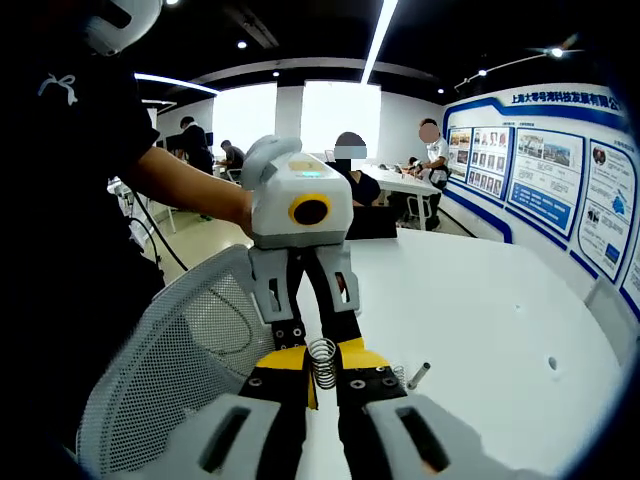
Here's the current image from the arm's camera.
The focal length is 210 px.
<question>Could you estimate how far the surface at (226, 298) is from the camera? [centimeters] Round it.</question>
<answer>28 cm</answer>
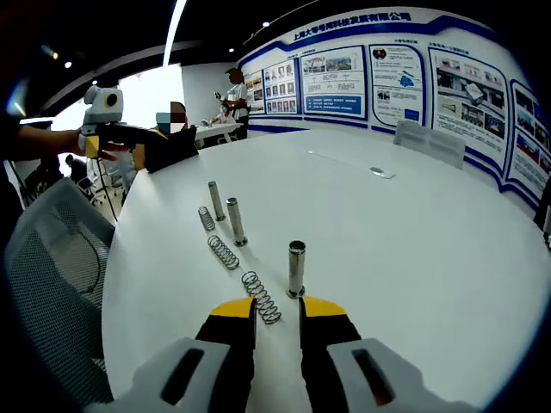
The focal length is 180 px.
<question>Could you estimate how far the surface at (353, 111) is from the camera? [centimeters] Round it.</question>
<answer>198 cm</answer>
